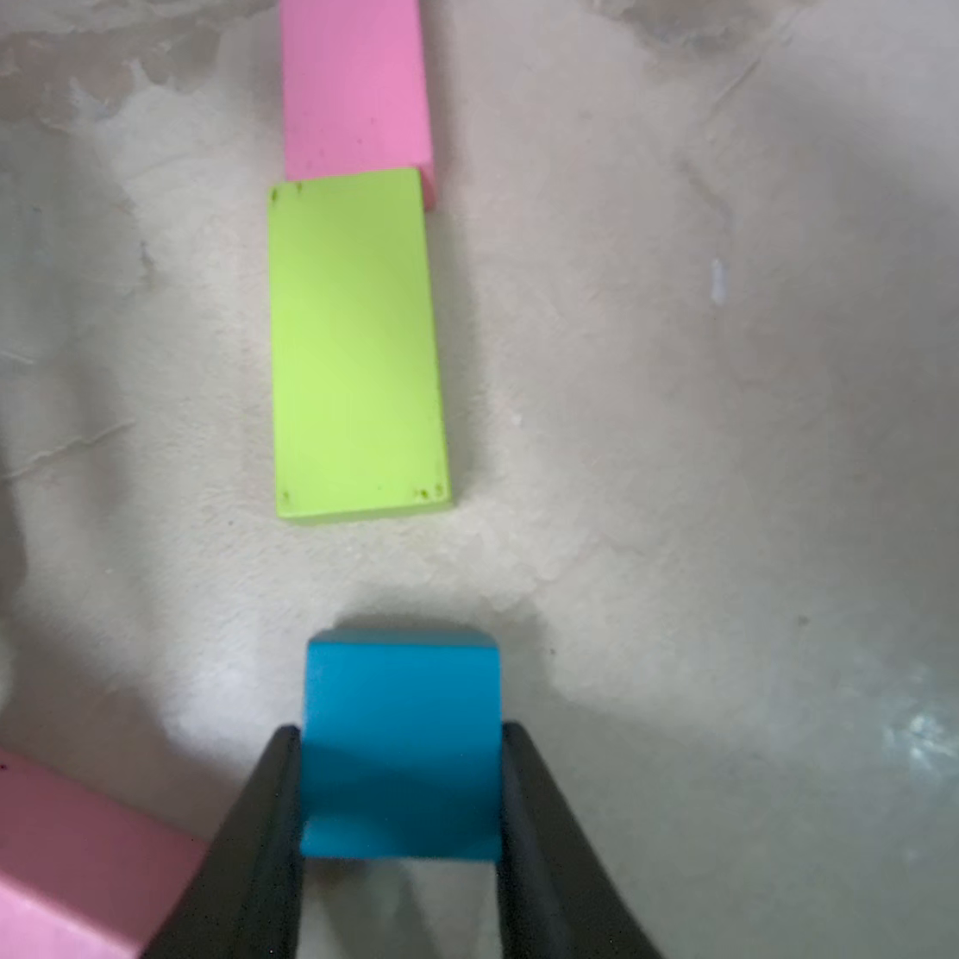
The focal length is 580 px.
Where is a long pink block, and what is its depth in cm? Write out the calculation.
Position in the image: (353, 50)
Opposite edges: (282, 68), (424, 64)
Size in the image = sqrt((424 - 282)**2 + (68 - 64)**2) = 142 px
Actual size ~ 2.9 cm
Depth = focal length * actual size / size in the image = 580 * 2.9 / 142 = 11.8 cm
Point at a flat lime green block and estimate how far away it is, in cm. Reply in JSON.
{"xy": [357, 341], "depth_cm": 10.4}
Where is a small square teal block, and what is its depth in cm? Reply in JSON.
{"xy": [402, 686], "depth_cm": 8.9}
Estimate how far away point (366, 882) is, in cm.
9.8
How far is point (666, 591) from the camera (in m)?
0.105
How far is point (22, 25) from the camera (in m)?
0.146
